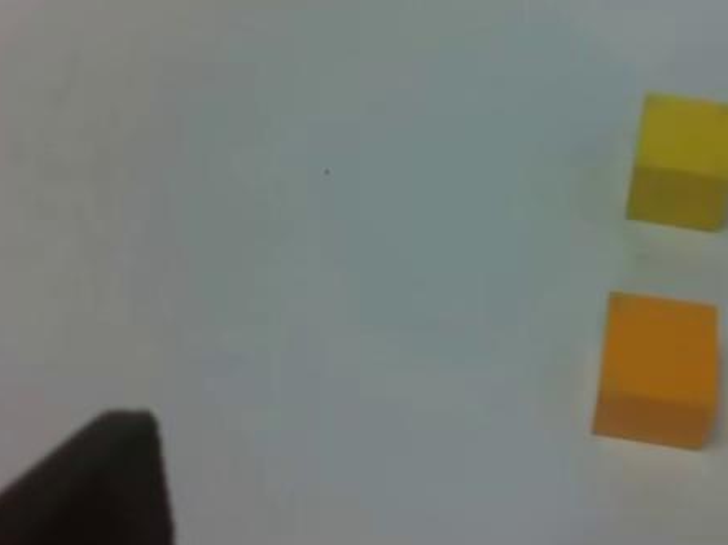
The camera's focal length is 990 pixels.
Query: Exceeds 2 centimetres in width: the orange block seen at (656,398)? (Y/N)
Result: Y
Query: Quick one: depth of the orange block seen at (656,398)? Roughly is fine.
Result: 35 centimetres
